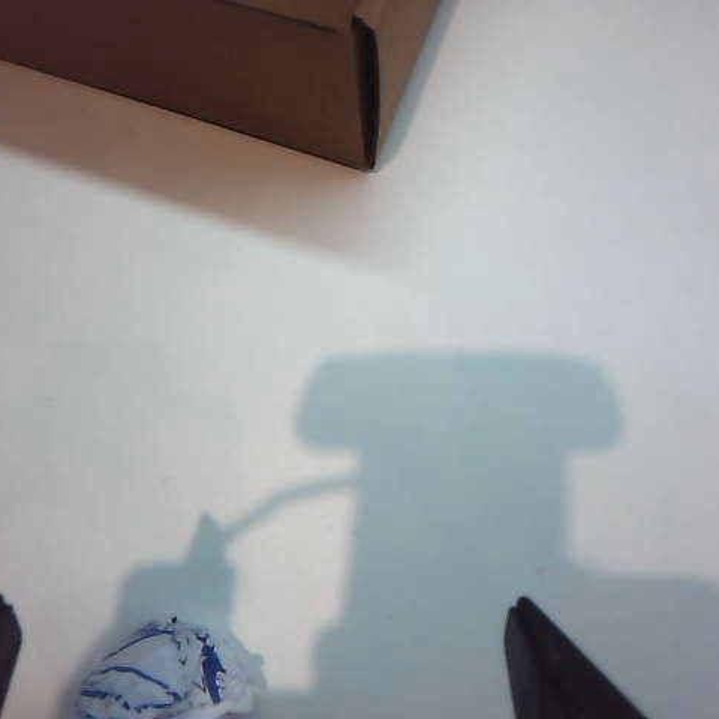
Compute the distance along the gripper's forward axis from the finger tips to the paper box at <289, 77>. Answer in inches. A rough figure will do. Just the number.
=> 5
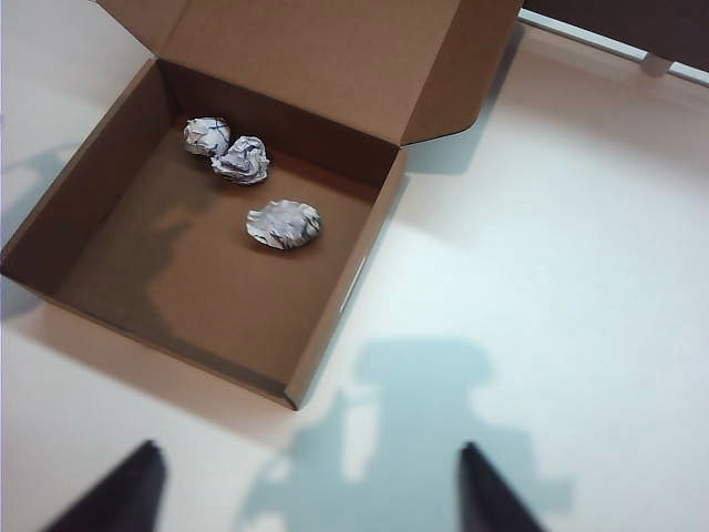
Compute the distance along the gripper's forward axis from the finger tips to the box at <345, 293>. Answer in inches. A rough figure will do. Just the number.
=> 8
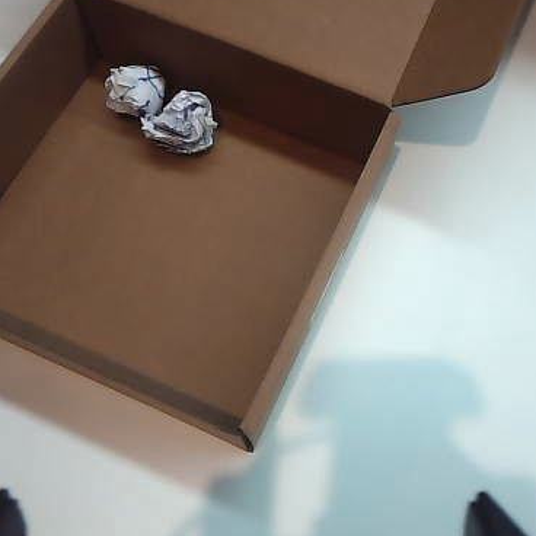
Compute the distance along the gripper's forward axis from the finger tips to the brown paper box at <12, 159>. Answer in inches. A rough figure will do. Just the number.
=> 12
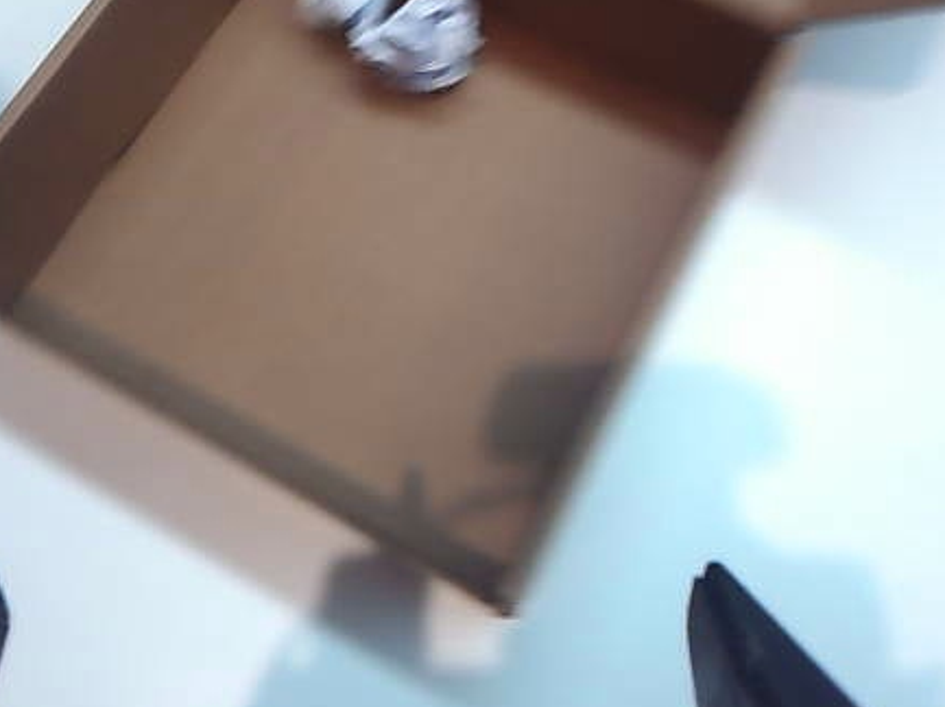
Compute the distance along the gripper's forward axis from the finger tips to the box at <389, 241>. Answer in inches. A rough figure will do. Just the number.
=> 9
